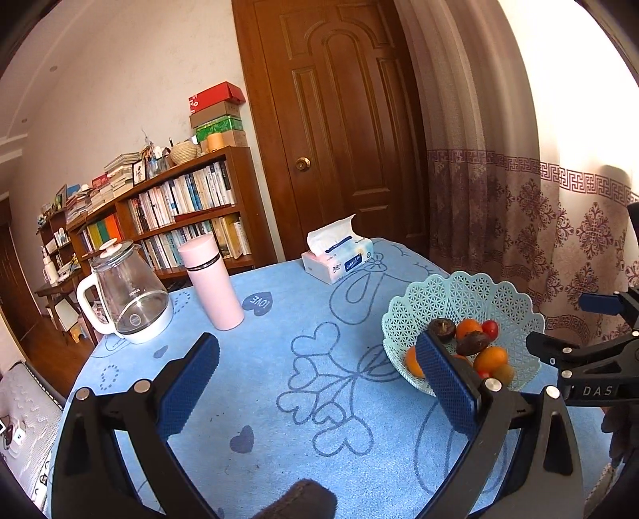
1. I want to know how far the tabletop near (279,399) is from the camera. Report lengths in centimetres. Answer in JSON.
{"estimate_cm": 26.3}
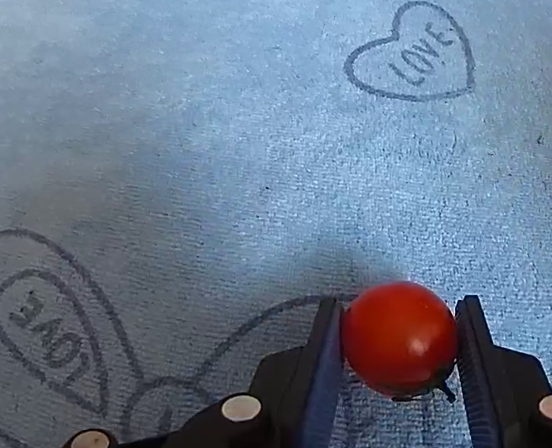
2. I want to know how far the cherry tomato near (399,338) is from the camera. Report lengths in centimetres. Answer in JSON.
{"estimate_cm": 10.5}
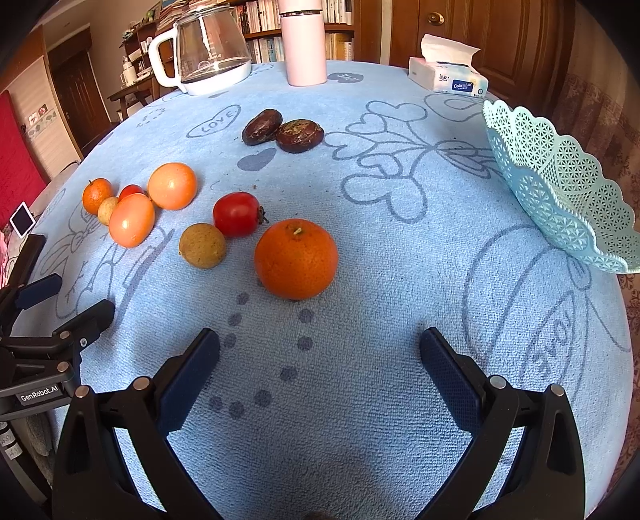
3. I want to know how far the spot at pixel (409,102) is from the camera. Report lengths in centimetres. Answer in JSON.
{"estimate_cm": 25.6}
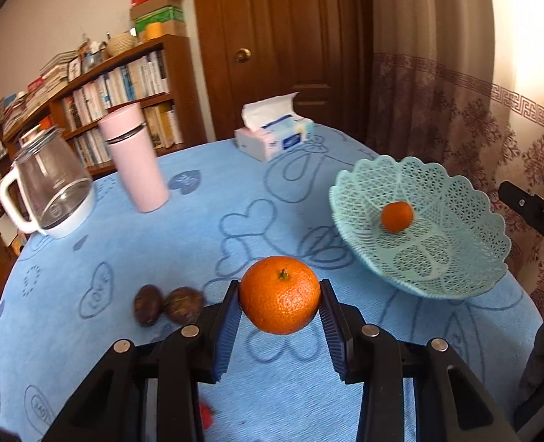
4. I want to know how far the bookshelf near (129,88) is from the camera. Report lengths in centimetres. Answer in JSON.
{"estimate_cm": 82.2}
